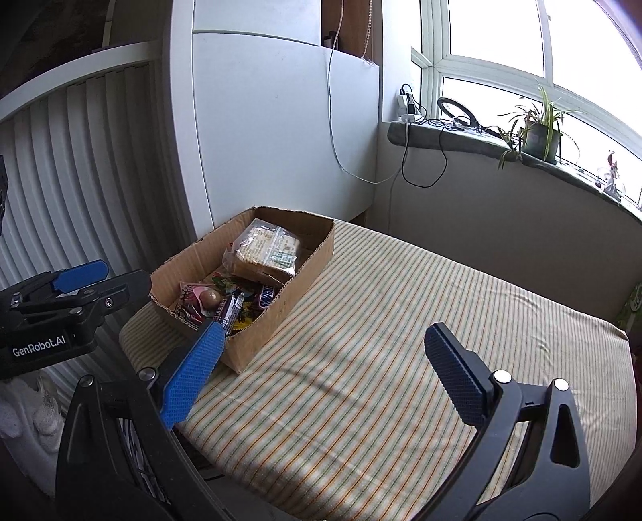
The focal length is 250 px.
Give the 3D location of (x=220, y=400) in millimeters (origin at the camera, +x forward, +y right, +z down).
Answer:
(201, -101, 147)

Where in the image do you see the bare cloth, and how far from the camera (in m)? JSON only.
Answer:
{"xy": [401, 341], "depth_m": 0.270}

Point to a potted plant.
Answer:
[539,132]

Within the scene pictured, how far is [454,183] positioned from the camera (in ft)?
2.175

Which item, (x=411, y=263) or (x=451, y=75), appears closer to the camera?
(x=411, y=263)

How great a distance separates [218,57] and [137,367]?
45.3 centimetres

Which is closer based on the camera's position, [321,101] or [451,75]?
[321,101]

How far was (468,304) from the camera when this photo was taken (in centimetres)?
31.0

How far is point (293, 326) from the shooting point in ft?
0.948

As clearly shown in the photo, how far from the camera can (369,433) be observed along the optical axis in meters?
0.179

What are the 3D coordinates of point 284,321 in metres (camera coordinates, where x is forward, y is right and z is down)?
(0.297, -0.047, 0.085)

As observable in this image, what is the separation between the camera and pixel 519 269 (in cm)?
61.1

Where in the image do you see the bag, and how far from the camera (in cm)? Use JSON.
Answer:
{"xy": [267, 249], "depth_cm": 32.5}

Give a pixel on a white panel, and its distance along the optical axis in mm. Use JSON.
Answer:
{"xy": [281, 132], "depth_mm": 445}

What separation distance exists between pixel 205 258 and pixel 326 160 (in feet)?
1.284

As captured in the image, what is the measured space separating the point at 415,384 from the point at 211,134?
434mm

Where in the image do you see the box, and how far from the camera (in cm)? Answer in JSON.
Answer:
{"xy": [309, 263], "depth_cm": 30.2}

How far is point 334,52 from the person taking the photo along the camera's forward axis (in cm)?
45.4

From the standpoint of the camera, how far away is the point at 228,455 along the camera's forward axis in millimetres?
155

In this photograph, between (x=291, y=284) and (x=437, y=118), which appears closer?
(x=291, y=284)

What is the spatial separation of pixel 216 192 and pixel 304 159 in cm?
23.1

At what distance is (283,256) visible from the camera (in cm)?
32.7

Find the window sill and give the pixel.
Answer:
(462, 138)
